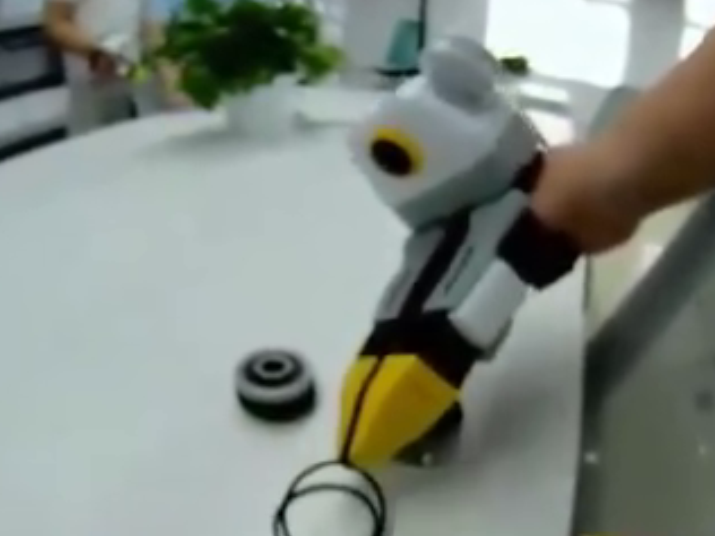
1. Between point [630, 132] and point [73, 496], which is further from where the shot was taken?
Point [630, 132] is the more distant one.
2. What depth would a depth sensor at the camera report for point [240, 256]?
Point [240, 256] sits about 41.4 centimetres away.
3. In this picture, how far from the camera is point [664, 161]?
21.3 centimetres from the camera.
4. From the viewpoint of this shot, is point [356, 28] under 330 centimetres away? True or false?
False.
